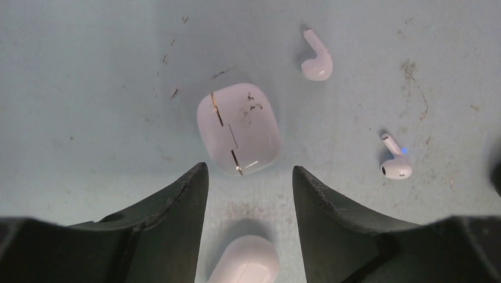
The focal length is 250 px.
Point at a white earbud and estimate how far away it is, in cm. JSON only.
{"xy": [315, 67], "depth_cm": 15.1}
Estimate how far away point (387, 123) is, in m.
0.172
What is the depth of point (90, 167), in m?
0.168
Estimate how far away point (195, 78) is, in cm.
16.0
